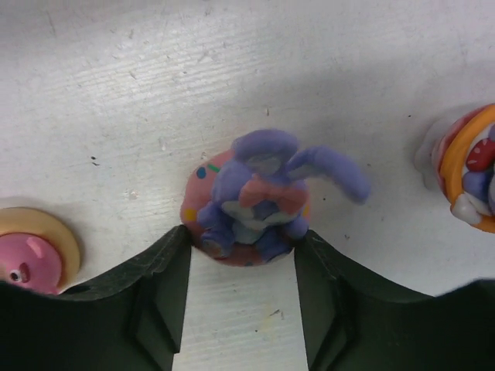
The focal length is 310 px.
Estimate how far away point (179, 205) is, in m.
0.161
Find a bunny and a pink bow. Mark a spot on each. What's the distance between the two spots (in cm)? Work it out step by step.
Bunny: pixel (258, 189), depth ~ 10.4 cm
Pink bow: pixel (289, 199), depth ~ 10.6 cm
Offset across the image ~ 1.1 cm
Depth offset = 10.6 - 10.4 = 0.2 cm
Straight-line distance = sqrt(offset across the image**2 + depth offset**2) = sqrt(1.1**2 + 0.2**2) = 1.1 cm
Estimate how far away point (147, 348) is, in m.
0.080
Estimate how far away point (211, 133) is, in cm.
15.0
